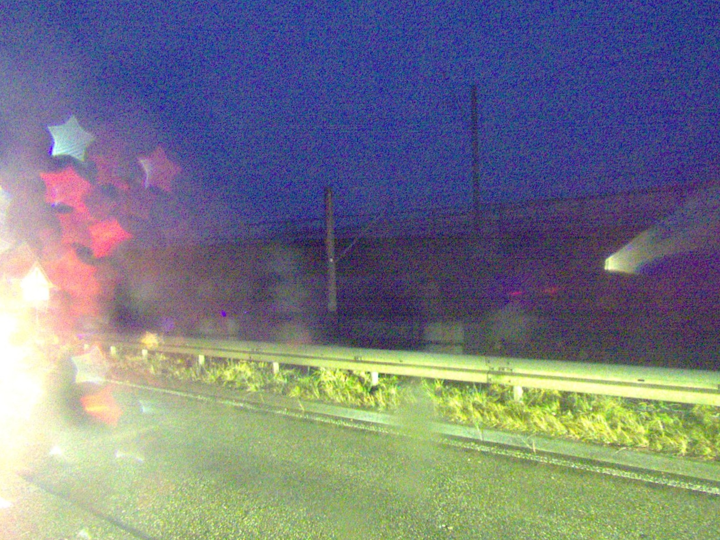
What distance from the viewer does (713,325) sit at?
20.8 m

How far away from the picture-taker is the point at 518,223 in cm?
2570

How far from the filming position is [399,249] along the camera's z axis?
20138 mm

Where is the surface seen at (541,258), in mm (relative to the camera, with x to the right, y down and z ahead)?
(5427, -339, 16999)

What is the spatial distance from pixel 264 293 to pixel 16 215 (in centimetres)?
2290

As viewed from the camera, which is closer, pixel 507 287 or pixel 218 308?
pixel 507 287

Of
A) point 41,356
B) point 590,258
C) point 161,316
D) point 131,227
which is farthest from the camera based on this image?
point 161,316

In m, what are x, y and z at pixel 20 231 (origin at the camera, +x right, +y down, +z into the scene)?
(-9.69, -1.08, 15.11)

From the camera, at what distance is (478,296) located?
2696cm

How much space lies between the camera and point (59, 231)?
15826mm

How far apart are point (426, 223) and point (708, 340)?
13.2 m

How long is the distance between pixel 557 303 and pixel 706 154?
7.64m

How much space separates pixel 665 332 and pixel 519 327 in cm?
581

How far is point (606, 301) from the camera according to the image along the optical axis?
2325cm

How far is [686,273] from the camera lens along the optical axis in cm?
1641

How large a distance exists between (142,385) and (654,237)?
13.2 m

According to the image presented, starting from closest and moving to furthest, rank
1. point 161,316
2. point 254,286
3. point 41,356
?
point 41,356
point 254,286
point 161,316

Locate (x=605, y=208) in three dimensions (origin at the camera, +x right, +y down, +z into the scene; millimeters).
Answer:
(9970, -2406, 23294)

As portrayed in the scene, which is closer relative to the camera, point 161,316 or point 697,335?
point 697,335

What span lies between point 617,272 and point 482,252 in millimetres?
4071

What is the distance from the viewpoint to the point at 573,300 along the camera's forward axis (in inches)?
947

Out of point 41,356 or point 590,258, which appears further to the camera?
point 590,258

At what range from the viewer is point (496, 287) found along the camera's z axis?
86.5ft
